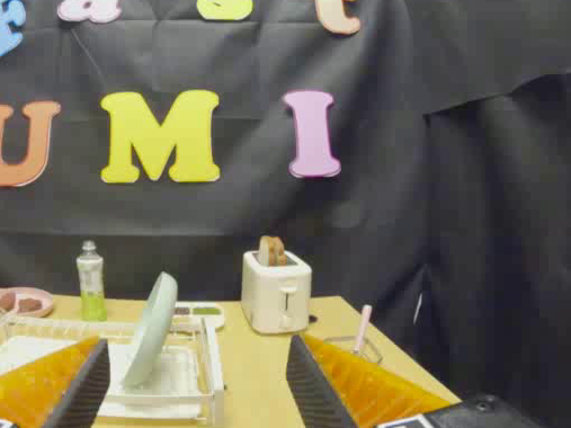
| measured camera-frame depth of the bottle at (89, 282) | 28.6 in |
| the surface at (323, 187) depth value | 44.4 in |
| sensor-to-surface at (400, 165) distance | 46.4 in |
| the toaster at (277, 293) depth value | 29.4 in |
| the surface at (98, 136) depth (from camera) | 37.0 in |
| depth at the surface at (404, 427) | 2.7 in |
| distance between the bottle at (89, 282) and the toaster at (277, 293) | 16.8 in |
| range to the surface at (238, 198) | 41.7 in |
